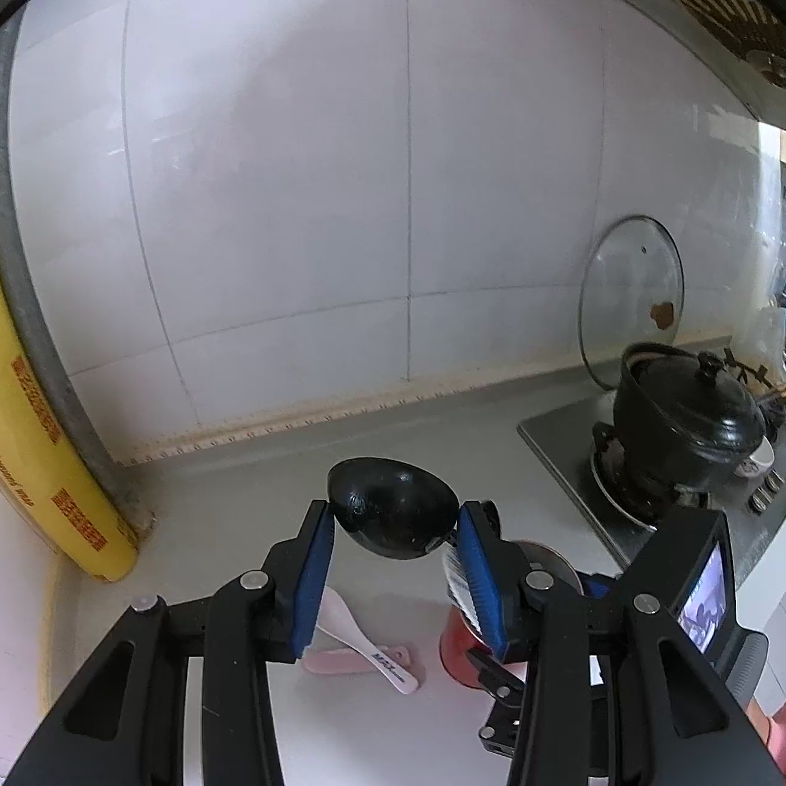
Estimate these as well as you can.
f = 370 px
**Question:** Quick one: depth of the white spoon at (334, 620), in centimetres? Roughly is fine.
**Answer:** 31 cm

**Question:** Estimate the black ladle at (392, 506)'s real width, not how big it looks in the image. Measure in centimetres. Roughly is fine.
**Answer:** 4 cm

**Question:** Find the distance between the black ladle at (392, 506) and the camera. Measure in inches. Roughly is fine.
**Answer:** 4 in

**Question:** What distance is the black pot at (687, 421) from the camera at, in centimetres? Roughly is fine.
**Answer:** 29 cm

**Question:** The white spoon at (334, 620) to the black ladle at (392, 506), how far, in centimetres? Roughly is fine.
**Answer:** 26 cm

